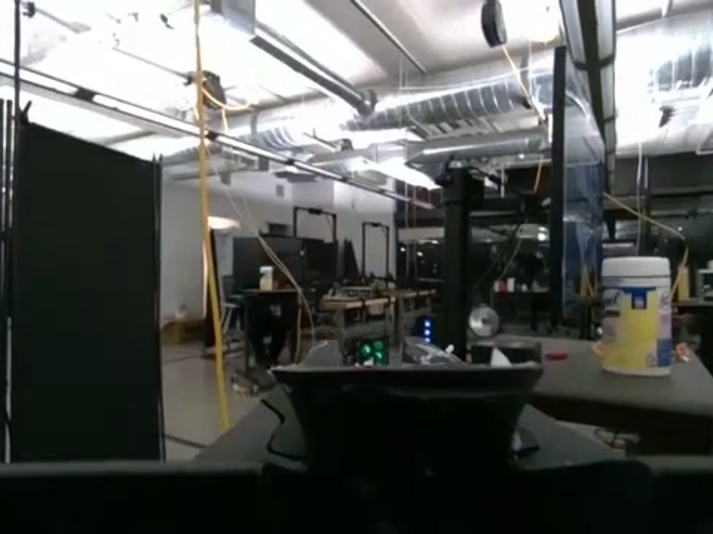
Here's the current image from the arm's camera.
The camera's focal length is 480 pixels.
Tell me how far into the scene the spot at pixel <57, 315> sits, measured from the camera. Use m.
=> approximately 1.86 m
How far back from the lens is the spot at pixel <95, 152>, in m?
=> approximately 2.05 m
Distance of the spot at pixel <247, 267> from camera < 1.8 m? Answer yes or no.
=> no
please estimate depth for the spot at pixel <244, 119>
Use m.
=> approximately 5.05 m
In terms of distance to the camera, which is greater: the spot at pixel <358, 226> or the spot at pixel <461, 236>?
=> the spot at pixel <358, 226>
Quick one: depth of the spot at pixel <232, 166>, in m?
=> approximately 5.43 m
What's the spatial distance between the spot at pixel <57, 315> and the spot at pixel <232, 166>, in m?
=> approximately 3.83 m
